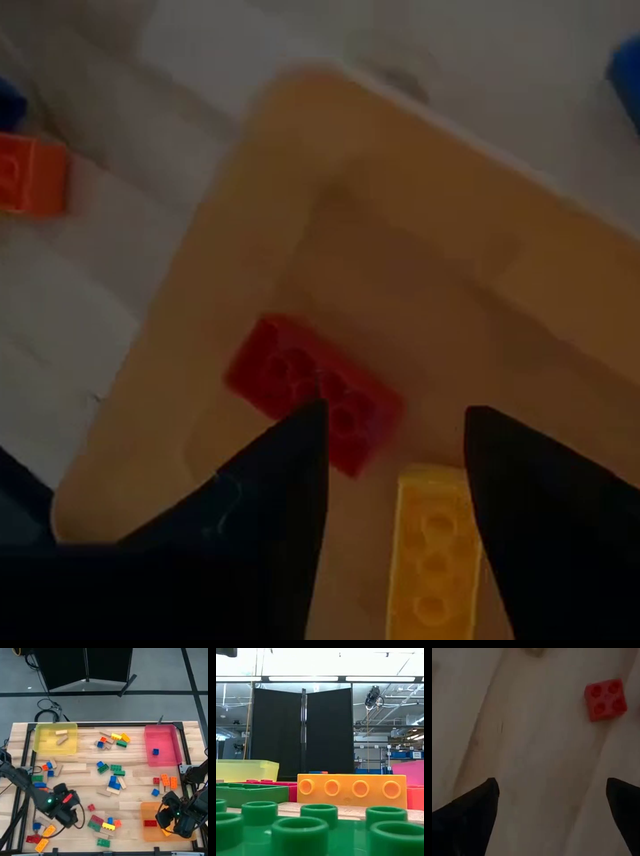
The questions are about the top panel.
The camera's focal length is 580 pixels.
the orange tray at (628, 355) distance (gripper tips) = 136mm
